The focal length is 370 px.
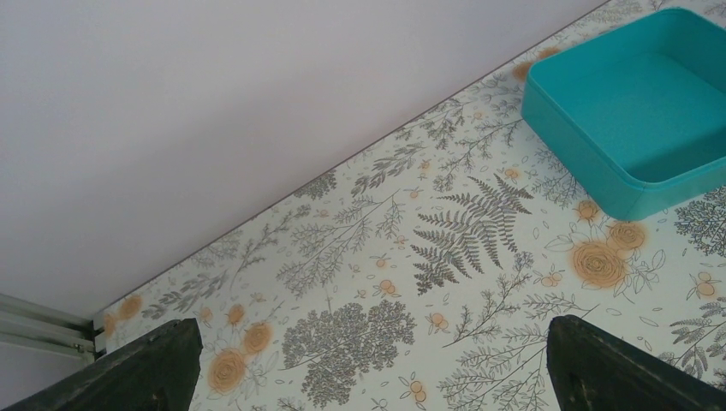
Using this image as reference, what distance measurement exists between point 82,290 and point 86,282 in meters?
0.014

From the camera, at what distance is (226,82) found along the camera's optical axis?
33.8 centimetres

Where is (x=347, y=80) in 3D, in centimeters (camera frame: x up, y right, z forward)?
(13.4, -1.9, 39.9)

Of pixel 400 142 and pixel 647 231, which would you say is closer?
pixel 647 231

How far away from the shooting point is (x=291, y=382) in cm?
34.0

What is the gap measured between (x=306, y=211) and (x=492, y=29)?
0.315 metres

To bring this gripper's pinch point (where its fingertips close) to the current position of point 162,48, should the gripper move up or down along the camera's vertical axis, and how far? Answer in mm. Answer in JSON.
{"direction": "up", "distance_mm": 159}

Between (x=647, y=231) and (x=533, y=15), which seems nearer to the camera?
(x=647, y=231)

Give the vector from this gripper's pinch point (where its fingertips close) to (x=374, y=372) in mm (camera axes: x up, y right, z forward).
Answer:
(-115, 7, 233)

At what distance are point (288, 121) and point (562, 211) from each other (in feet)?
0.970

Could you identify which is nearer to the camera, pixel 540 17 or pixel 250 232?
pixel 250 232

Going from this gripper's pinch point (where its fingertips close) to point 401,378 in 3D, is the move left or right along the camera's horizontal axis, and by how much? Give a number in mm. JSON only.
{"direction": "right", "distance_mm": 31}

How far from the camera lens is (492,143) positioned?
1.403 feet

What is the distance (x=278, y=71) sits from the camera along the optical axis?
13.98 inches

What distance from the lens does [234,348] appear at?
14.65 inches

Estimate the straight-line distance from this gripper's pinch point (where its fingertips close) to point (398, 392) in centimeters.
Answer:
25.5

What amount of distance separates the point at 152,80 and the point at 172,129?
0.163ft

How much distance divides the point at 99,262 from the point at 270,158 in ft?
0.723

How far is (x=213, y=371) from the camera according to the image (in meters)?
0.364

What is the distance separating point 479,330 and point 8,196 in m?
0.424

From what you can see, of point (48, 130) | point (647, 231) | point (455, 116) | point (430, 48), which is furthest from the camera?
point (455, 116)

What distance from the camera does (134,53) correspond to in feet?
0.941

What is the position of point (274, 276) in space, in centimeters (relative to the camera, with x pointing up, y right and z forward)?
(-7.8, -9.8, 40.5)

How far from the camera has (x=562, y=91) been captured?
0.434 meters

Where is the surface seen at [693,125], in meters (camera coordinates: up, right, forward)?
(0.081, 0.339, 0.378)

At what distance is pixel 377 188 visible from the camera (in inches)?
17.02

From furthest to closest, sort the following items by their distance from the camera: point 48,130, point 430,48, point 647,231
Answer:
point 430,48, point 647,231, point 48,130
